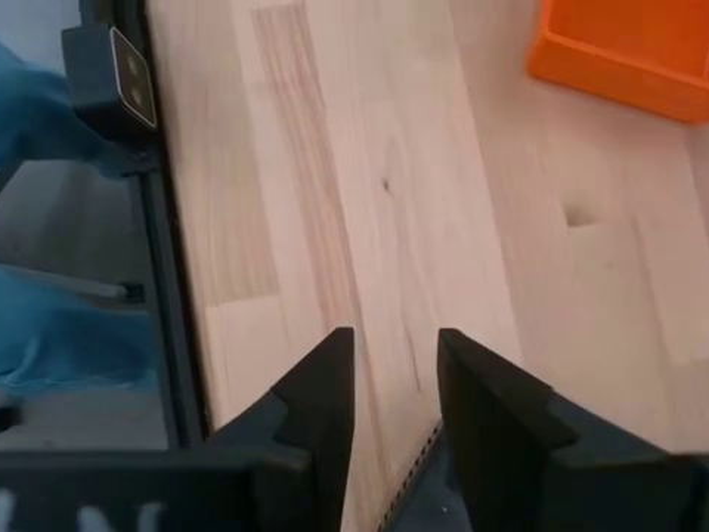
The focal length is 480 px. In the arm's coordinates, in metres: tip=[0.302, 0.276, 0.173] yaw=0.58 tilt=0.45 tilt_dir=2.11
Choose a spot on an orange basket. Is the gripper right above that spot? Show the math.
Orange basket: pixel (699, 59)
Going straight down, the gripper lands at: (368, 325)
Offset right in the image: about 0.228 m
Offset up in the image: about 0.182 m
Image right, in the arm's axes = (cos(yaw), sin(yaw)) = (cos(0.58), sin(0.58)) = (0.836, 0.548)
Image up, in the arm's axes = (-sin(yaw), cos(yaw)) = (-0.548, 0.836)
Move = offset right * image right + offset up * image up = 0.228 * (0.836, 0.548) + 0.182 * (-0.548, 0.836) = (0.091, 0.277) m
New position = tip + move = (0.302, 0.276) + (0.091, 0.277) = (0.393, 0.553) m
Distance to move = sqrt(0.091^2 + 0.277^2) = 0.292 m
Lined up (within 0.02 m)? 0.292 >= 0.02, so no
